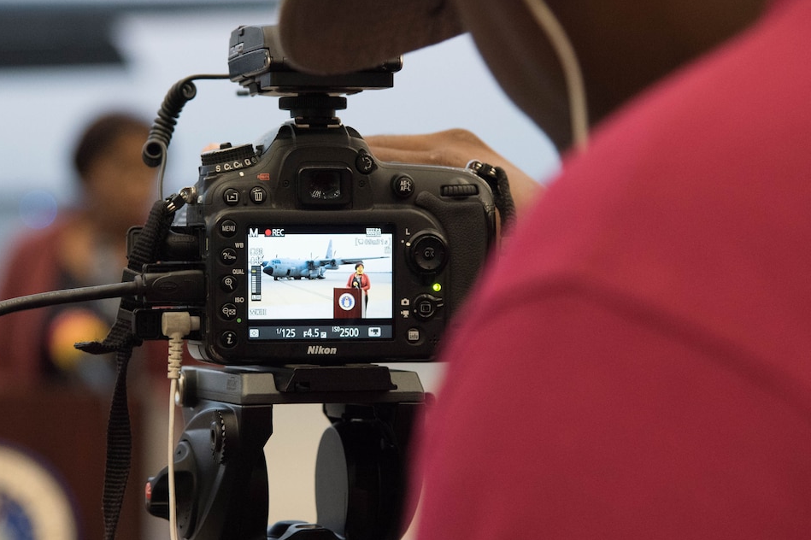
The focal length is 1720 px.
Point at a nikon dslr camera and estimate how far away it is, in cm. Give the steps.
Position in the image: (325, 230)
Edge pixels: (230, 40), (420, 359)
Apparent span = sqrt((420 - 230)^2 + (359 - 40)^2) = 371 px
Real span ≈ 17.8 cm
Depth = focal length * real span / apparent span = 1720 * 17.8 / 371 = 82.5 cm
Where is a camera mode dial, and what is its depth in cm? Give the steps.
Position in the image: (228, 159)
Edge pixels: (201, 163), (257, 154)
Apparent span = sqrt((257 - 201)^2 + (163 - 154)^2) = 57 px
Real span ≈ 2.7 cm
Depth = focal length * real span / apparent span = 1720 * 2.7 / 57 = 81.5 cm
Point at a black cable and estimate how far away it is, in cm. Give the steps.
Position in the image: (172, 117)
Edge pixels: (144, 162), (196, 75)
Apparent span = sqrt((196 - 144)^2 + (162 - 75)^2) = 101 px
Real span ≈ 5.0 cm
Depth = focal length * real span / apparent span = 1720 * 5.0 / 101 = 85.1 cm
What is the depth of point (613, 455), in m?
0.469
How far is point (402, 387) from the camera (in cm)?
83.1
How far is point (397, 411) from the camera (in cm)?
82.8
